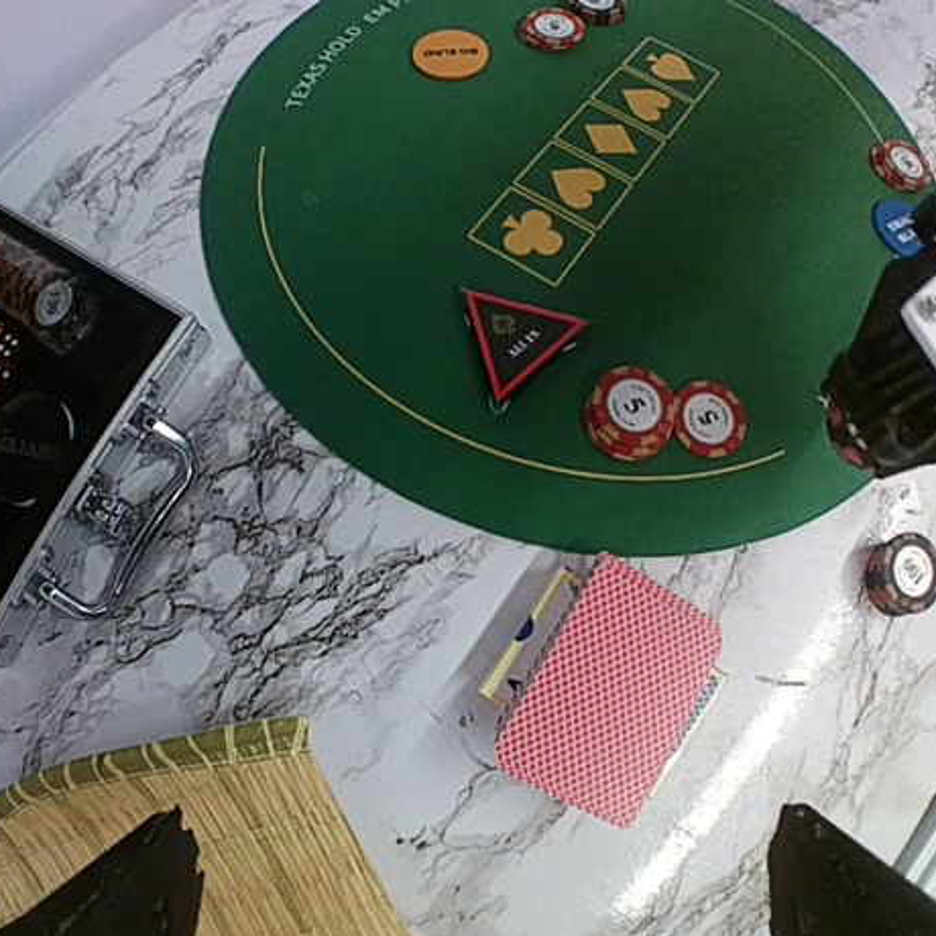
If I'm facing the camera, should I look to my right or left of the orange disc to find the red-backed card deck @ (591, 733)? left
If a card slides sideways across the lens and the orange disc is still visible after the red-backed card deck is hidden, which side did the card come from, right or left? right
